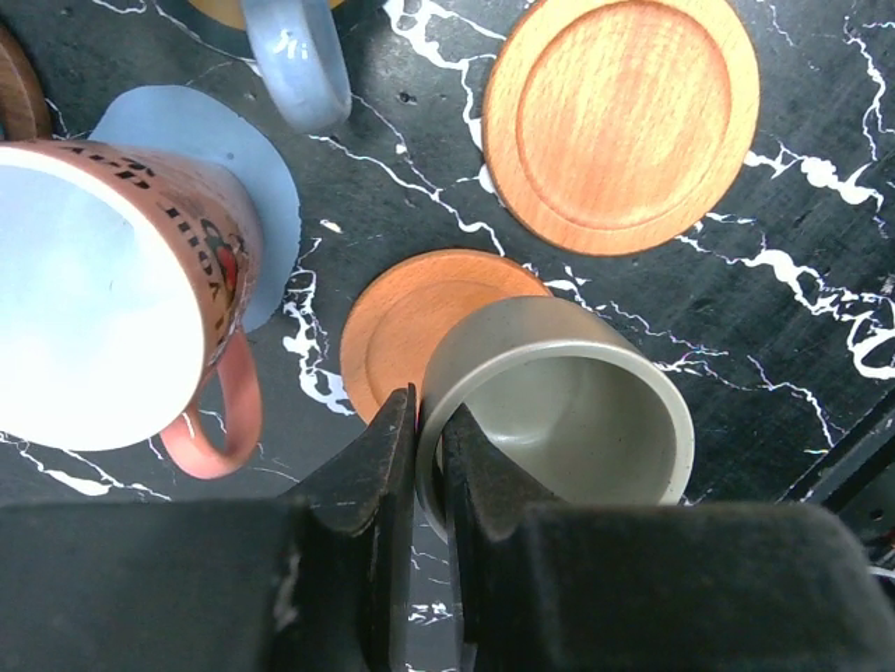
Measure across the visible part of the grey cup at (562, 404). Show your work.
Actual size ≈ 5.8 cm
Edges: (420, 426), (676, 388)
Size in pixels = √((676 − 420)² + (426 − 388)²) = 259 px
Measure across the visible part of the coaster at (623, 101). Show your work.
Actual size ≈ 8.8 cm
Edges: (484, 127), (754, 127)
Size in pixels = 754 − 484 = 270 px
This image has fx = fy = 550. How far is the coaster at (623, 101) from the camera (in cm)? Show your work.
Distance = focal length × actual size / size in pixels = 550 × 8.8 / 270 = 17.9 cm
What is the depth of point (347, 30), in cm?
17.3
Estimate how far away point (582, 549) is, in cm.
3.2
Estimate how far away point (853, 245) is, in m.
0.20
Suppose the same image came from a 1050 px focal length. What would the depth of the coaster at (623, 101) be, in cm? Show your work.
Distance = focal length × actual size / size in pixels = 1050 × 8.8 / 270 = 34.2 cm
